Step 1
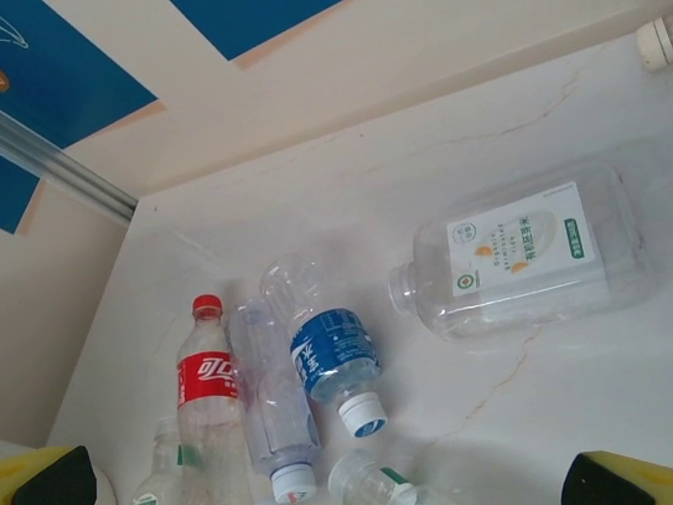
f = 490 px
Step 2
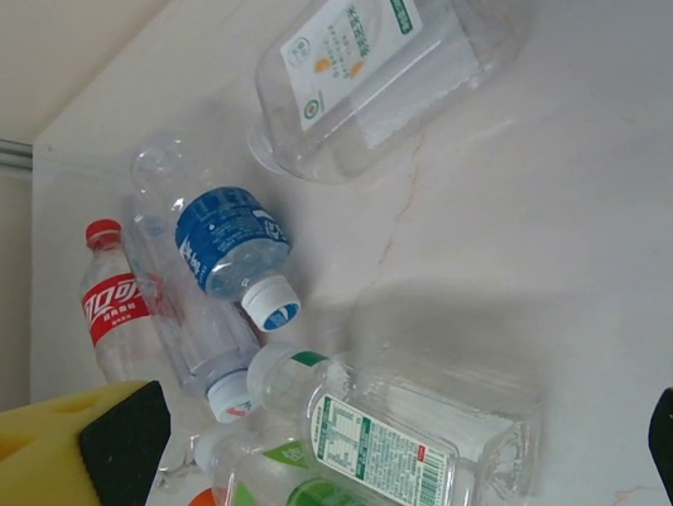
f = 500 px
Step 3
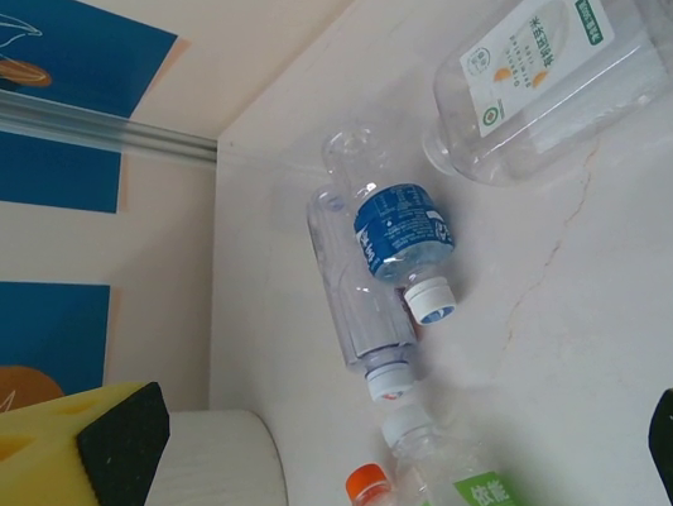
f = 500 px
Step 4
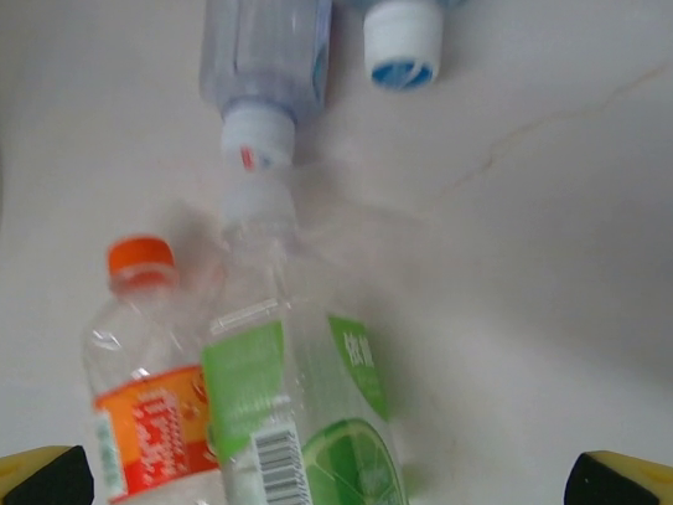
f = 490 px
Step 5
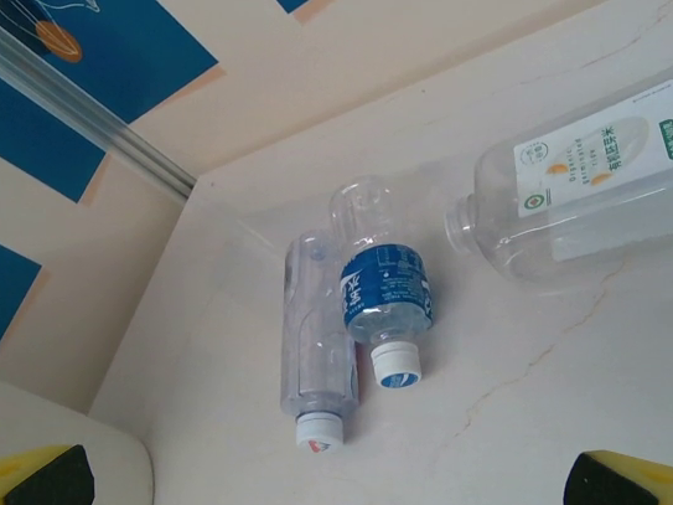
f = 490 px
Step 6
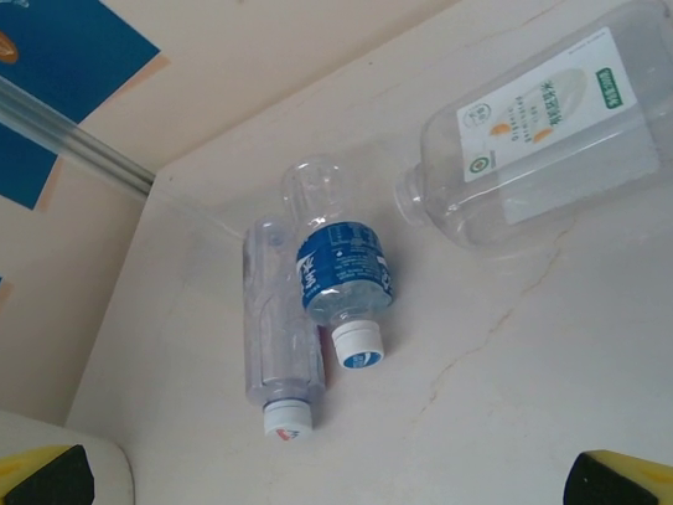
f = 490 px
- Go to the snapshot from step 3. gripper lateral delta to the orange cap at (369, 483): Left: 1 in
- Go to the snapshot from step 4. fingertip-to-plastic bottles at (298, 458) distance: 2 in
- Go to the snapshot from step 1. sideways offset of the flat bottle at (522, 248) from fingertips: Right: 5 in
